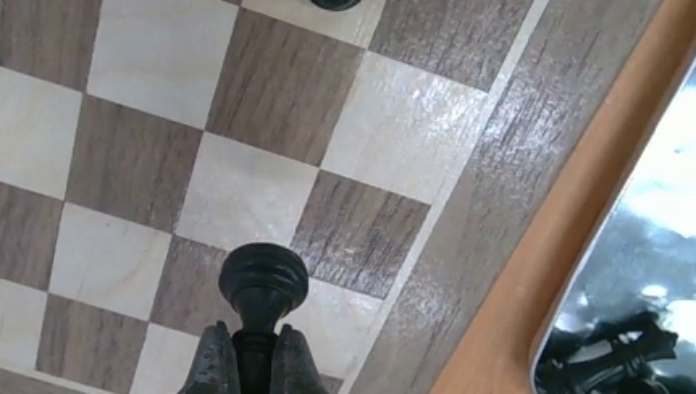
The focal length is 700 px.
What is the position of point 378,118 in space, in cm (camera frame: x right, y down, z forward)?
(0.7, -1.8, 16.9)

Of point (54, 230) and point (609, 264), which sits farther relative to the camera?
point (609, 264)

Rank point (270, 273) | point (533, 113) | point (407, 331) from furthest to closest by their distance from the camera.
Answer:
point (407, 331) > point (533, 113) > point (270, 273)

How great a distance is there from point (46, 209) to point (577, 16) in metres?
0.136

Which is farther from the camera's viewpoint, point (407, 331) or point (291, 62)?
point (407, 331)

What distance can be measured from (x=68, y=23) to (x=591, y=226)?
0.498 ft

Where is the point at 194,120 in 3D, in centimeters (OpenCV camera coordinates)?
(-3.7, -1.8, 16.7)

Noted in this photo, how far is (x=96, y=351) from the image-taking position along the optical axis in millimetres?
198

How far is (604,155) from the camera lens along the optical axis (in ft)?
0.659

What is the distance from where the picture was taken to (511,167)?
176 mm

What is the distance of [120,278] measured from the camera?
18.7cm

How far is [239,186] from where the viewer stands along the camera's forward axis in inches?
6.90

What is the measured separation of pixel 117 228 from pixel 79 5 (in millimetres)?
57

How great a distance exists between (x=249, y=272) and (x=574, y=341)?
125 mm

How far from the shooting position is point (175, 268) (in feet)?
0.609

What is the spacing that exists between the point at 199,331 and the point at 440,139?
86 mm

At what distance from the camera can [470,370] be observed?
234mm

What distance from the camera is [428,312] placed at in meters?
0.194

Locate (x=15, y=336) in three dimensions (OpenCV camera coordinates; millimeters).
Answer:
(-99, 41, 195)

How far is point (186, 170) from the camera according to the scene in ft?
0.568

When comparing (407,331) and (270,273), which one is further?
(407,331)

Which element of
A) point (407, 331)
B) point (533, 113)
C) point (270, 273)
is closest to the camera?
point (270, 273)

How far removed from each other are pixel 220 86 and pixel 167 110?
0.014 m
